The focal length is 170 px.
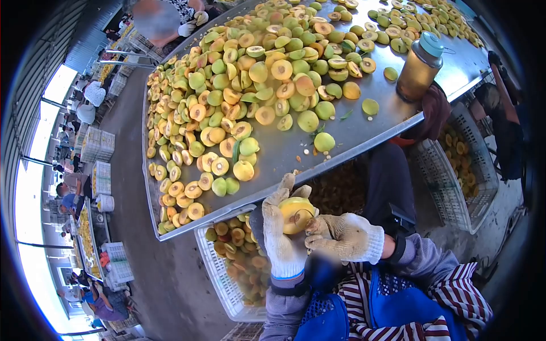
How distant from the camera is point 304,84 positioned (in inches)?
17.02

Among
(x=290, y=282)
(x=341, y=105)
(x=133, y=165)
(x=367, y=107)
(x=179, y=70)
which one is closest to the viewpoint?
(x=290, y=282)

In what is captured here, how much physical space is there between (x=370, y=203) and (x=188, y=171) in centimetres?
66.8

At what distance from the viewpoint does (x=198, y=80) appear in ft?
1.721

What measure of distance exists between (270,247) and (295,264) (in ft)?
0.194

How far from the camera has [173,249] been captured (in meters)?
1.122

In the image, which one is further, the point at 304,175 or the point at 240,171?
the point at 240,171

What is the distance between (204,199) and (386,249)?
577mm

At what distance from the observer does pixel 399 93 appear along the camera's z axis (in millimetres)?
397

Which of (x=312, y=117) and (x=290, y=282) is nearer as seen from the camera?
(x=290, y=282)

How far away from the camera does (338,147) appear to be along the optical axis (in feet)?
1.507

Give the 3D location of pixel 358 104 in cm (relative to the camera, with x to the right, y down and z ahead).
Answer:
(27.3, -19.6, 45.5)

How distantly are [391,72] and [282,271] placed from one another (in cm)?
63.6

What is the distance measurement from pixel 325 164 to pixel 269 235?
25.5 centimetres

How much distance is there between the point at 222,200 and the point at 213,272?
42.1cm

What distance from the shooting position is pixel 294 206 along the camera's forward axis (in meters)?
0.240

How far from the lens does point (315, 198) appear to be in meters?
0.725

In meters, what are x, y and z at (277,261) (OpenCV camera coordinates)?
(0.013, 0.140, 0.237)

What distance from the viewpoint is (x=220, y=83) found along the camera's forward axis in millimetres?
526

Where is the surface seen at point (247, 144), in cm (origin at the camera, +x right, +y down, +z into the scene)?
(-6.1, -7.0, 50.1)

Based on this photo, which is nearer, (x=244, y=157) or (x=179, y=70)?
(x=244, y=157)

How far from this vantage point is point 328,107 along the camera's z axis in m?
0.465

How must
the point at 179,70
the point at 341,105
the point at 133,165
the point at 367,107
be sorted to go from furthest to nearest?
the point at 133,165 → the point at 179,70 → the point at 341,105 → the point at 367,107
